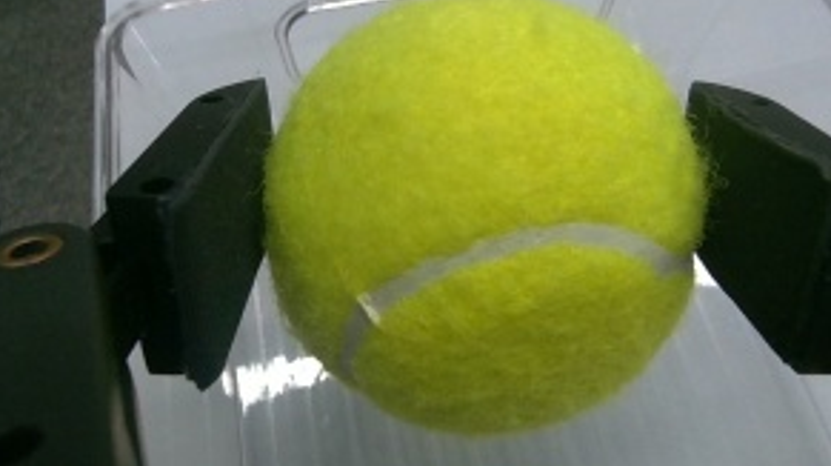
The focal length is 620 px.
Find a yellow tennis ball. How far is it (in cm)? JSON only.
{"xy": [486, 210], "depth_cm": 7.8}
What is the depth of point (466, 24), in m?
0.088
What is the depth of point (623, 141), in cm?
8.4
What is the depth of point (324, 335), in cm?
9.0
